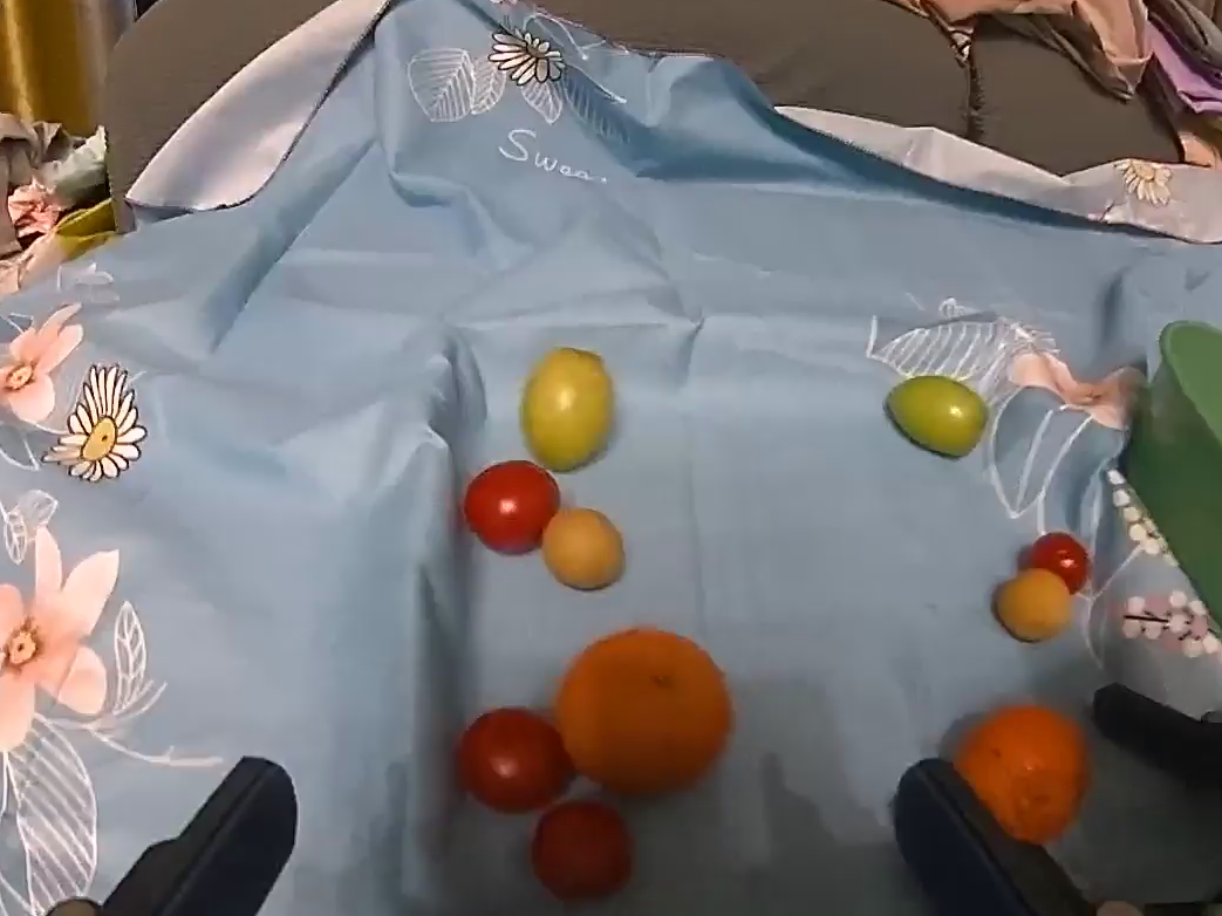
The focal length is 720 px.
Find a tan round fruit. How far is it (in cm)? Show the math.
Pixel: (584, 549)
Edges: (540, 549), (625, 549)
Apparent span = 625 - 540 = 85 px
True span ~ 2.7 cm
Depth = focal length * true span / apparent span = 720 * 2.7 / 85 = 22.9 cm
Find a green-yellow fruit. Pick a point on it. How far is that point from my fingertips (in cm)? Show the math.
Where the fingertips would meet: at (602, 748), depth ~ 13.1 cm
Green-yellow fruit: at (566, 407), depth ~ 26.6 cm
Ahead = object depth - fingertip depth = 26.6 - 13.1 = 13.5 cm
Right of the fingertips ~ -1.4 cm
Down from the fingertips ~ -9.3 cm
Distance = sqrt(ahead**2 + right**2 + down**2) = sqrt(13.5**2 + (-1.4)**2 + (-9.3)**2) = 16.5 cm
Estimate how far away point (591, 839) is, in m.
0.166
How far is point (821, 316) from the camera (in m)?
0.311
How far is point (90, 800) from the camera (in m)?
0.170
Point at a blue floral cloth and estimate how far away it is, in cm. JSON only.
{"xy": [718, 287], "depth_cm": 36.2}
